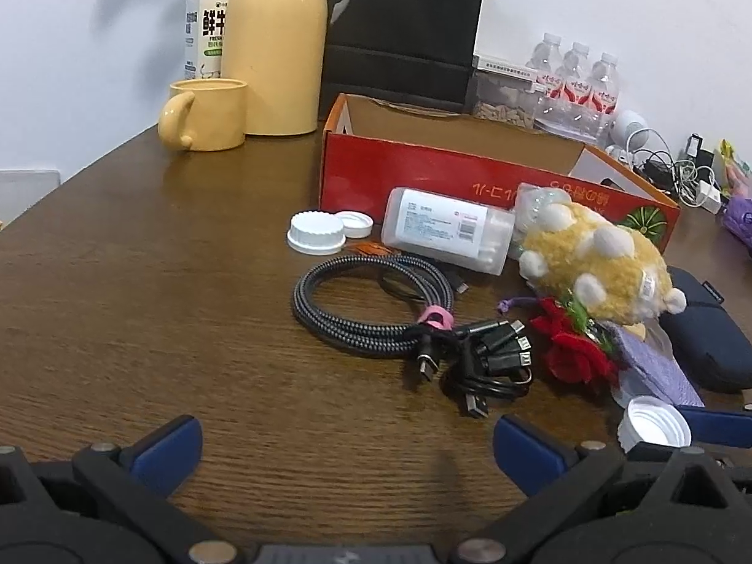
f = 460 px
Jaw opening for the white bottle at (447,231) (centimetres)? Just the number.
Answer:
4.1
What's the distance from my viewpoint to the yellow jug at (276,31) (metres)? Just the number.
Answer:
0.492
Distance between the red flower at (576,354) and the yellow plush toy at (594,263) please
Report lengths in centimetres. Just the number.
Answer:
5.0
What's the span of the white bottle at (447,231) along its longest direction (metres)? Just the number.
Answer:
0.082
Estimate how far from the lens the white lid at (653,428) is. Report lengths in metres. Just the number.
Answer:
0.180
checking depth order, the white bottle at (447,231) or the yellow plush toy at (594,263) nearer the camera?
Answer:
yellow plush toy
